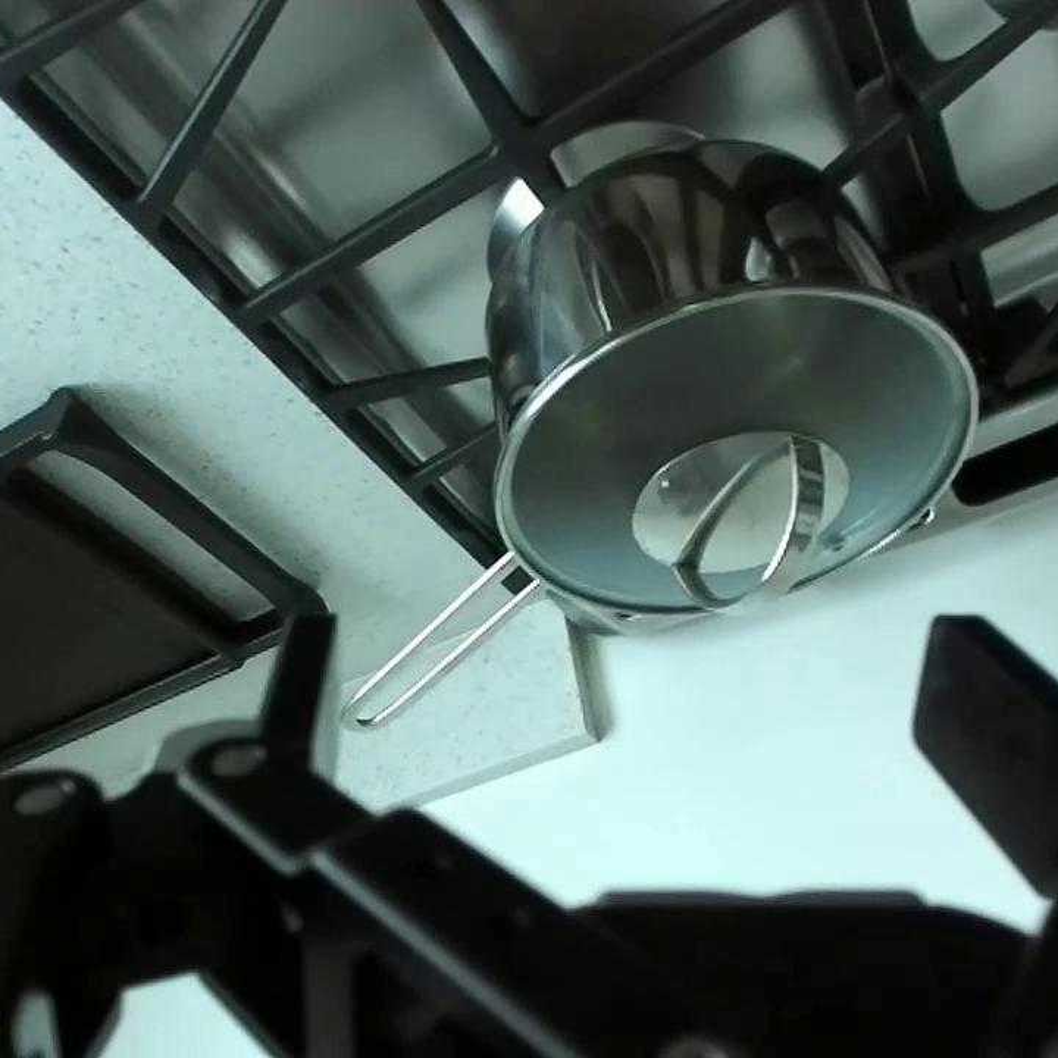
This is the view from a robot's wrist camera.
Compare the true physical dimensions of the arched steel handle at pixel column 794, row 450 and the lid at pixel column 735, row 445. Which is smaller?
The arched steel handle
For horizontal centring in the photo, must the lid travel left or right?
Left
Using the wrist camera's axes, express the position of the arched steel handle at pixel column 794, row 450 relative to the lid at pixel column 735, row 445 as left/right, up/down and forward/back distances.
1.8 cm right, 0.2 cm down, 0.7 cm back
